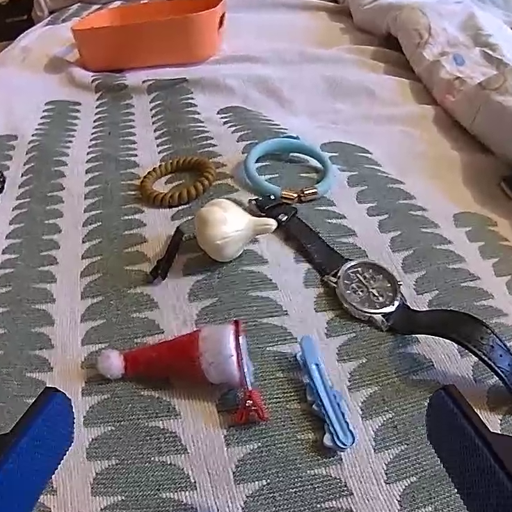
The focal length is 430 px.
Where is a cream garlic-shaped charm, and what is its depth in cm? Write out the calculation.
Position in the image: (225, 226)
Edge pixels: (212, 199), (246, 245)
Apparent size = √((246 - 212)² + (245 - 199)²) = 57 px
Actual size ≈ 3.0 cm
Distance from the camera = focal length × actual size / apparent size = 430 × 3.0 / 57 = 22.6 cm
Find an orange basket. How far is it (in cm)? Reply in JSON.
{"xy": [159, 31], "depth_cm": 44.9}
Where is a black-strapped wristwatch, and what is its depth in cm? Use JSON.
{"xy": [368, 289], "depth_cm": 23.2}
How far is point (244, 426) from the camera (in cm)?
18.3
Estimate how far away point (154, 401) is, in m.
0.191
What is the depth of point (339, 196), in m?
0.290
